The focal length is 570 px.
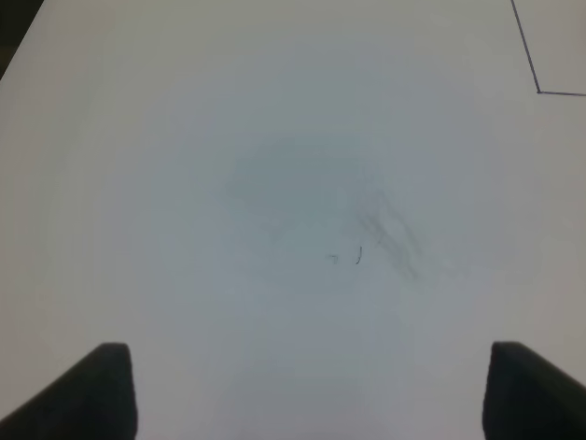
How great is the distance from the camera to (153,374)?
0.349m

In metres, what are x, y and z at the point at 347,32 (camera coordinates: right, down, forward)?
(0.051, -0.176, 0.533)

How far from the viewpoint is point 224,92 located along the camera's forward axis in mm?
486

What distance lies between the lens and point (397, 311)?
1.225 feet

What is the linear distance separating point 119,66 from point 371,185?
25.0 centimetres

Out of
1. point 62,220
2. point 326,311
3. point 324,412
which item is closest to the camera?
point 324,412

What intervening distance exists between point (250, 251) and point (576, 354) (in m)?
0.219

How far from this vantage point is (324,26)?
537 millimetres

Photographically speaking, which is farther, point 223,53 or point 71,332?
point 223,53

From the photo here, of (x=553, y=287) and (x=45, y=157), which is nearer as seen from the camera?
(x=553, y=287)

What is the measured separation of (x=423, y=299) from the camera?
37.8cm

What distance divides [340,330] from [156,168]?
7.49 inches

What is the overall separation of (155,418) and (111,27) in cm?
36.7

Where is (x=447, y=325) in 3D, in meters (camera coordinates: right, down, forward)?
(0.100, 0.068, 0.368)

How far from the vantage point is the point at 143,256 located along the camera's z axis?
15.57 inches

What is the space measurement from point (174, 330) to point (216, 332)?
0.027 m

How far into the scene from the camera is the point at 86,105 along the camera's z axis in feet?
1.565

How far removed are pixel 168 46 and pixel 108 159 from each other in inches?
5.41

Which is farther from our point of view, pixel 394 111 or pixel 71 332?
pixel 394 111

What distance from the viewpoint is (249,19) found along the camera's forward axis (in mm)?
543

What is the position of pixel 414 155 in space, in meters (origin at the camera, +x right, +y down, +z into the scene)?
(0.096, -0.051, 0.448)

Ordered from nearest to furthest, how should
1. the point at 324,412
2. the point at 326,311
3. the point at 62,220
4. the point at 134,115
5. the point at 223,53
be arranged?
the point at 324,412
the point at 326,311
the point at 62,220
the point at 134,115
the point at 223,53

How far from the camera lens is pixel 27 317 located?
370mm
